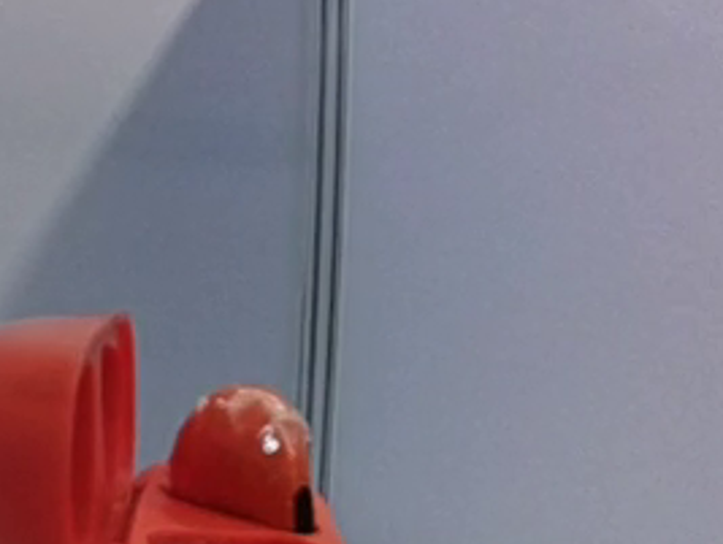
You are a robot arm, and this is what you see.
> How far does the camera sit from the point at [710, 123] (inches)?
Around 32.3 inches.
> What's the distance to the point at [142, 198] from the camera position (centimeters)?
81.0 centimeters, roughly.
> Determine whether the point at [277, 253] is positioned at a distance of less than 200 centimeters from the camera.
Yes
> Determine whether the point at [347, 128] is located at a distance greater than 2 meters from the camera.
No
